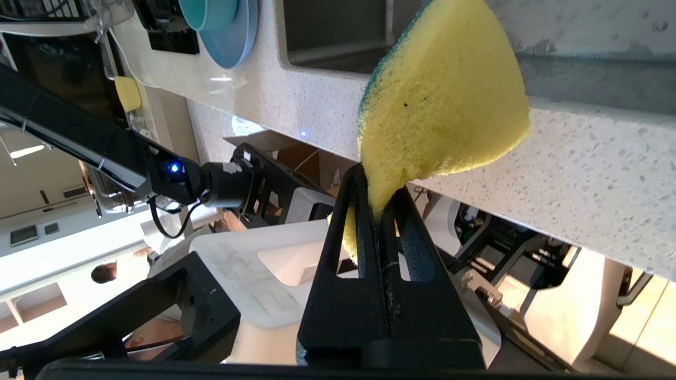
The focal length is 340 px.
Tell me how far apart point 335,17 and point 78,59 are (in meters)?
1.126

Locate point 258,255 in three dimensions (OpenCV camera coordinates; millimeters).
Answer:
(-84, 69, 362)

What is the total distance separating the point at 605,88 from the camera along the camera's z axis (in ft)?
0.923

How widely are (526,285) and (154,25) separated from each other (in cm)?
127.9

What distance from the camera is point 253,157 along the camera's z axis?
0.690m

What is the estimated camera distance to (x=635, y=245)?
239 millimetres

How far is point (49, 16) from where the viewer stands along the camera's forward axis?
1061mm

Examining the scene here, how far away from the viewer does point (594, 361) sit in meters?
1.120

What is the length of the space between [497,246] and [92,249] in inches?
142.12

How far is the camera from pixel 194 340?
262 millimetres

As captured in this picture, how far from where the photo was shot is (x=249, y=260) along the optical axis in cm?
34.5

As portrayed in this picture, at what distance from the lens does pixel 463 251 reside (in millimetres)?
982

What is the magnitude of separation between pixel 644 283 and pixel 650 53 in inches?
29.34

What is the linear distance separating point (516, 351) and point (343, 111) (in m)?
0.327

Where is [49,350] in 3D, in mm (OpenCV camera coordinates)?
(-220, 122, 261)

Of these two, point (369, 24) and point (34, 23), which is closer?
point (369, 24)

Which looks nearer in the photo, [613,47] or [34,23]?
[613,47]

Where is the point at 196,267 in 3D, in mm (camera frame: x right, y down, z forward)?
(-130, 71, 314)

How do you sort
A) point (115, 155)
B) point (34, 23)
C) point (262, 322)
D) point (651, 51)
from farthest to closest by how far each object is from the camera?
1. point (34, 23)
2. point (115, 155)
3. point (651, 51)
4. point (262, 322)

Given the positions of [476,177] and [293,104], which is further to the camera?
[293,104]

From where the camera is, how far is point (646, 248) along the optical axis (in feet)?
0.772

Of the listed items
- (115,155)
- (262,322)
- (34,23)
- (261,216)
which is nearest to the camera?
(262,322)

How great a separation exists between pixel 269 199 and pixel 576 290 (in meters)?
0.884
